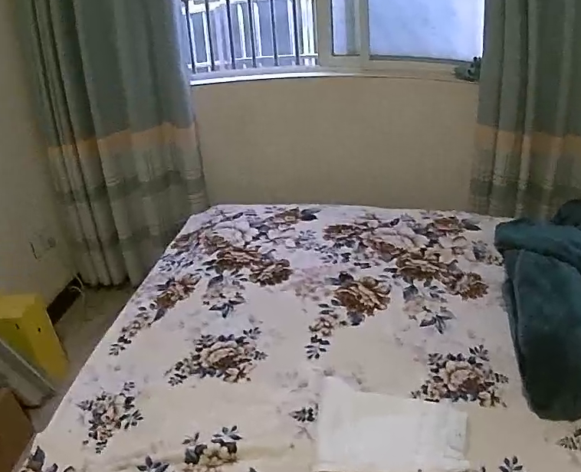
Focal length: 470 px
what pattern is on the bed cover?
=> brown and cream flowers with dark leaves
Find the distance between the spot at (247, 283) and the yellow bin @ (24, 329). (in millimeters)
=> 918 mm
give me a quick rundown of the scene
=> A bedroom with a bed in a floral cover, with a dark teal blanket on the right side and a white cloth or sheet near the front. Behind it is a window with bars outside and long grey-green curtains on both sides. A yellow box-like object sits on the floor at the left.
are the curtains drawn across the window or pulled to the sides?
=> pulled to the sides
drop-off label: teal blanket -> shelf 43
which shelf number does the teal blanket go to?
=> shelf 43
